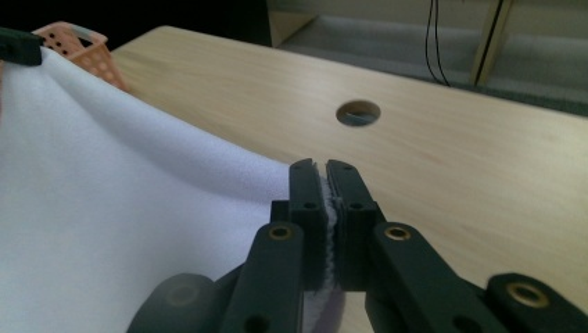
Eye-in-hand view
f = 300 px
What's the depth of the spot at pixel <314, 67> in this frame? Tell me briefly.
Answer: It's roughly 42.6 cm from the lens.
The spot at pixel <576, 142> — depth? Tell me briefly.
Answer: The camera is 26.0 cm from the spot at pixel <576, 142>.
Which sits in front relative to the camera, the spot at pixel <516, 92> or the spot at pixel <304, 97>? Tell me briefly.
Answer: Pretty sure it's the spot at pixel <304, 97>.
